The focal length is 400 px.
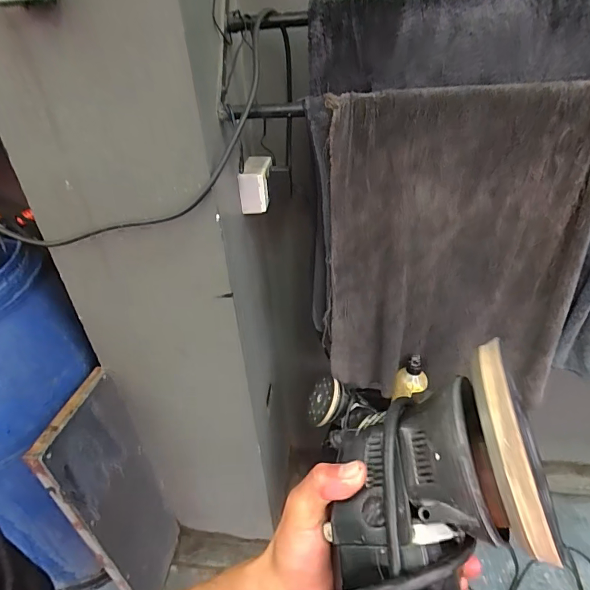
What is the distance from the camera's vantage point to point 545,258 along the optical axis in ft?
2.180

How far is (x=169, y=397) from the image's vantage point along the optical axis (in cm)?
83.2

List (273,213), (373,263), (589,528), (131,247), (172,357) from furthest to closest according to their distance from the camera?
(589,528), (273,213), (172,357), (373,263), (131,247)

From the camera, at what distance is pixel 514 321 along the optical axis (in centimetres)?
74.1

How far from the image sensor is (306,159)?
27.41 inches

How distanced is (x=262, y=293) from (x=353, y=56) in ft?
1.884

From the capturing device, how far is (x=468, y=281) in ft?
2.220

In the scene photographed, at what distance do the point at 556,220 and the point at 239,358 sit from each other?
0.586 meters

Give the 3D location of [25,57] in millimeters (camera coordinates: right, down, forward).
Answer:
(-311, -275, 466)

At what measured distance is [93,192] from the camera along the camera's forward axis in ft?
1.883

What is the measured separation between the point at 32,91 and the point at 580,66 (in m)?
0.788

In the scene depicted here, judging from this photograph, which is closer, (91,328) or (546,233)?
(546,233)

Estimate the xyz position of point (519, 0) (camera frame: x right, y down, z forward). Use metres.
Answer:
(0.331, -0.435, 0.597)

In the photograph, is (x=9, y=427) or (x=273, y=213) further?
(x=273, y=213)

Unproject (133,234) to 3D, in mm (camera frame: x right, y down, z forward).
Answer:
(-241, -90, 602)

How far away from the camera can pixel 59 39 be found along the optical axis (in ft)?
1.493

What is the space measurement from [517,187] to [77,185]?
656 millimetres

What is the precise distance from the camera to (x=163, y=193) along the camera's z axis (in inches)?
22.37

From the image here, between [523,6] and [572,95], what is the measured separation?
167mm

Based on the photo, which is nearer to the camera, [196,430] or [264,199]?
[264,199]

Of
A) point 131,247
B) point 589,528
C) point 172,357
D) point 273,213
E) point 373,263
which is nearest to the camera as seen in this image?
point 131,247

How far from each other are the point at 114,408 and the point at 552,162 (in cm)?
89.5

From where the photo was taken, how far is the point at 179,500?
39.72 inches
